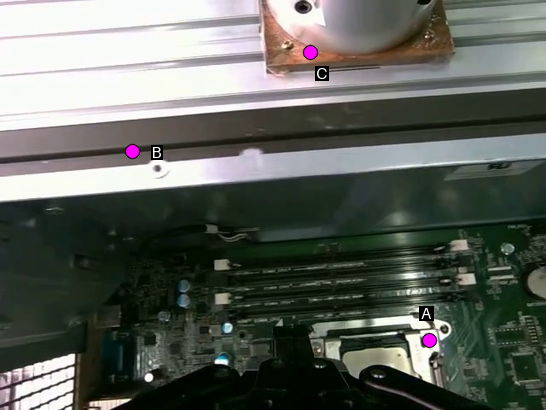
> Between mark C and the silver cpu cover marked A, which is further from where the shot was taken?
mark C
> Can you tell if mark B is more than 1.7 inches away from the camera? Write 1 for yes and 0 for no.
1
